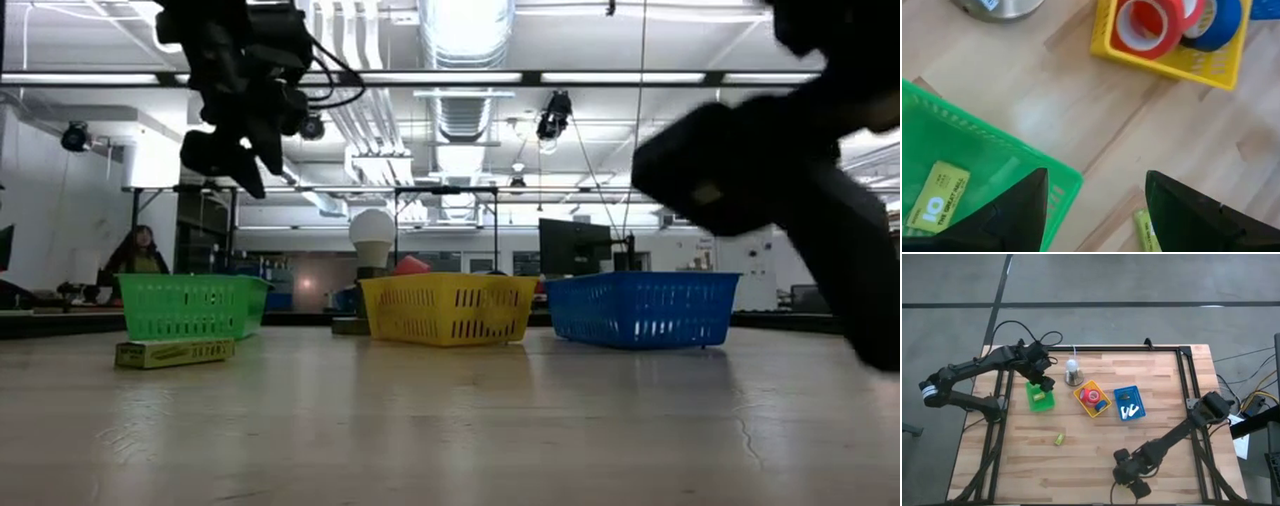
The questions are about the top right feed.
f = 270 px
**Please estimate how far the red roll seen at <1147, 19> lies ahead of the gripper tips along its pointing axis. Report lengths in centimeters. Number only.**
15.3

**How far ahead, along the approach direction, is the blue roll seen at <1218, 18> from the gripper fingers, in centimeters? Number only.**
18.0

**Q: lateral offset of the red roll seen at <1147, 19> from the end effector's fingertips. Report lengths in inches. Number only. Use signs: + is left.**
-2.1

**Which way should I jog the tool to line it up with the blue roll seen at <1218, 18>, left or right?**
right

